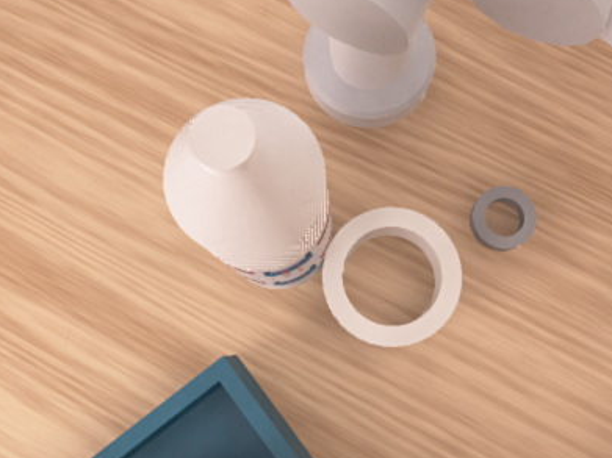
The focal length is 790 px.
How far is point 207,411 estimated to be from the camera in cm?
63.5

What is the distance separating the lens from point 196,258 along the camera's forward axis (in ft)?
2.156

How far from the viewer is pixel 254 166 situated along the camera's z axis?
366mm

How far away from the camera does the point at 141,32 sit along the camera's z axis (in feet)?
2.264

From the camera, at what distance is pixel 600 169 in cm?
65.2

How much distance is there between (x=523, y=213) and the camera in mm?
631

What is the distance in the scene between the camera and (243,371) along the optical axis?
0.610m
